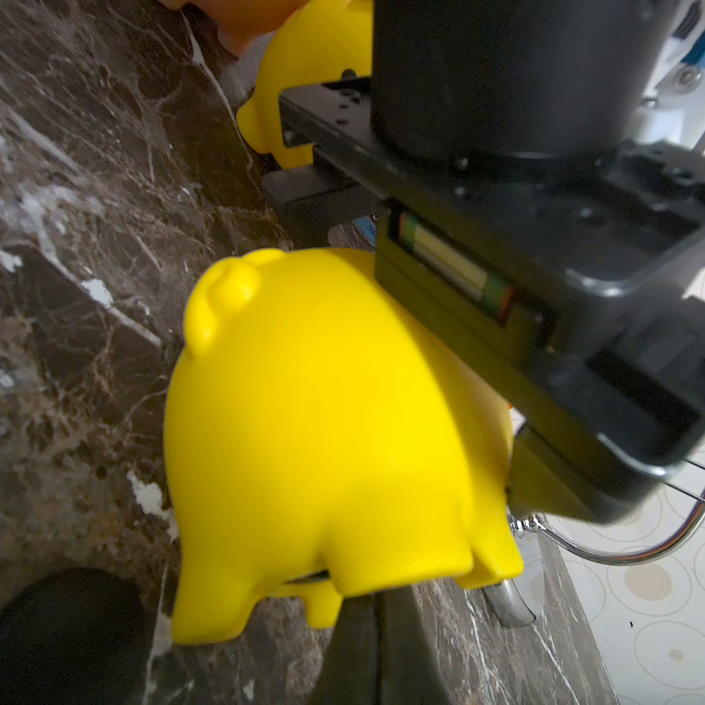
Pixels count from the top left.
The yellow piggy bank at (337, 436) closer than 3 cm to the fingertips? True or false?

false

